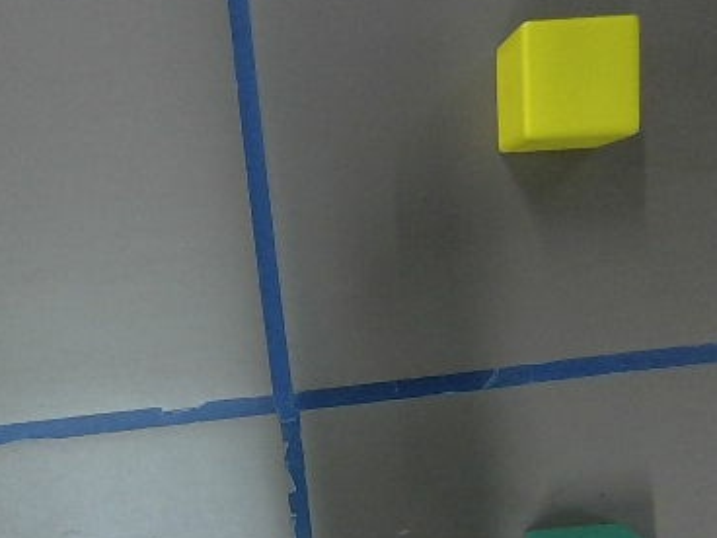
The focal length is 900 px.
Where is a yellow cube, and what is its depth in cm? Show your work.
Location: (566, 73)
Edges: (497, 83), (638, 83)
Size in the image = 638 − 497 = 141 px
Real size ≈ 6.1 cm
Distance from the camera = focal length × real size ÷ size in the image = 900 × 6.1 ÷ 141 = 38.9 cm
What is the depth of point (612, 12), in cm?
42.7
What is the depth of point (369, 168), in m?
0.44
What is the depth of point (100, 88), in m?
0.44
